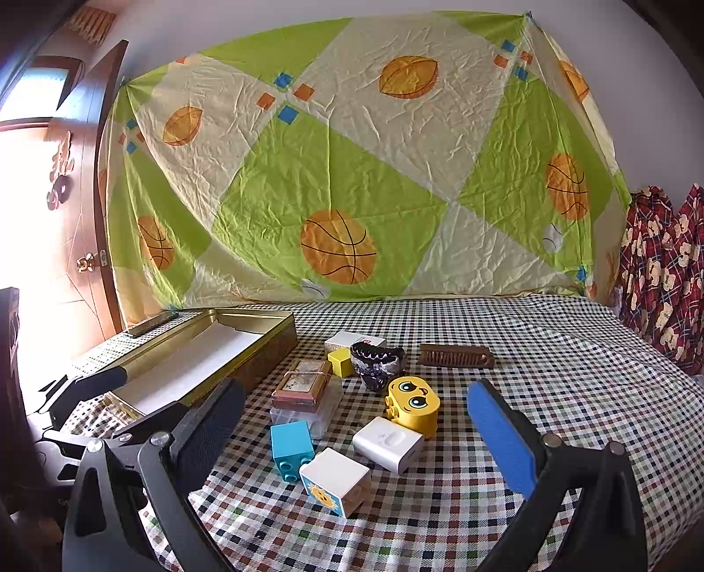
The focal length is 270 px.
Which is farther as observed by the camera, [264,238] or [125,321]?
[125,321]

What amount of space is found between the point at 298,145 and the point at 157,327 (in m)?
0.54

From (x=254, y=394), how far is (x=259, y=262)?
14.25 inches

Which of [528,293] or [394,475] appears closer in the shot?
[394,475]

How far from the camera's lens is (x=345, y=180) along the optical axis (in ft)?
1.63

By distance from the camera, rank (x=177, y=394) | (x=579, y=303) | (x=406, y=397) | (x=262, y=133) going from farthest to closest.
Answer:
(x=262, y=133), (x=579, y=303), (x=177, y=394), (x=406, y=397)

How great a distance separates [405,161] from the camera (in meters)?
0.47

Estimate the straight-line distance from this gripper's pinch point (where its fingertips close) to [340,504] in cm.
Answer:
9.0

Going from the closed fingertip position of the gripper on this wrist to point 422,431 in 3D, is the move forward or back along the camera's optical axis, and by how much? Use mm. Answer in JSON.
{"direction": "forward", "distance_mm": 77}

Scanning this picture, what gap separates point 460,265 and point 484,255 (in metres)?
0.06

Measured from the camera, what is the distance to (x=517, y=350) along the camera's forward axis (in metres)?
0.33

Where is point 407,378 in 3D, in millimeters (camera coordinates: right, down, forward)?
(51, 74, 256)

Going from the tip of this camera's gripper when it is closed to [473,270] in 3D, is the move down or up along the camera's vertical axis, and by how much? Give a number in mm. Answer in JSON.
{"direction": "up", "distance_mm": 104}

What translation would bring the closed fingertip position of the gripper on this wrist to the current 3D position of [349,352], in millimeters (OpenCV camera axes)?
(-8, 25, 201)

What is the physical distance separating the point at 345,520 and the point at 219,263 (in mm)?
613

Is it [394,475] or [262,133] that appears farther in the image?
[262,133]

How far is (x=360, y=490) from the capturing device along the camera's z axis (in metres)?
0.15

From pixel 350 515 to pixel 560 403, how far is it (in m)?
0.23

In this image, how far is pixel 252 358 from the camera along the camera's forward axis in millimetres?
304

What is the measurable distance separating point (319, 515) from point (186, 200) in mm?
686

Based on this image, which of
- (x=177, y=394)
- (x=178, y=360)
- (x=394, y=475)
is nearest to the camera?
(x=394, y=475)

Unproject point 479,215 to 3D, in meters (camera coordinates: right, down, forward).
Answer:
(0.252, -0.177, 0.486)

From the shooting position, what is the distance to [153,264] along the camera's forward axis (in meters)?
0.59

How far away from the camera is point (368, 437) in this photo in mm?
197

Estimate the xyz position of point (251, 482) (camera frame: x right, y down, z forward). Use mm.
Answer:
(-83, 143, 171)

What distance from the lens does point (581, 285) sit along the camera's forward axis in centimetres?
47.3

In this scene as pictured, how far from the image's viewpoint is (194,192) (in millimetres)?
526
